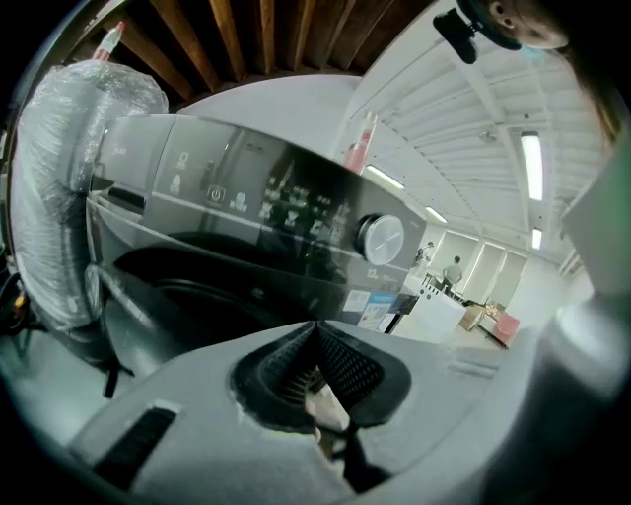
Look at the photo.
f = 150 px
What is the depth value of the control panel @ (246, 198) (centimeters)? 13.4 centimeters.
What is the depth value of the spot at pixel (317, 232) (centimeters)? 16.0 centimeters.
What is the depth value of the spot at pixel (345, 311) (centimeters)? 20.4 centimeters.
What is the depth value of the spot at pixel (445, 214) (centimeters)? 417.6 centimeters.
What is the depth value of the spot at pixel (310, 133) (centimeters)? 133.1 centimeters.
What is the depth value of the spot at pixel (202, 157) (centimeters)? 11.3 centimeters.
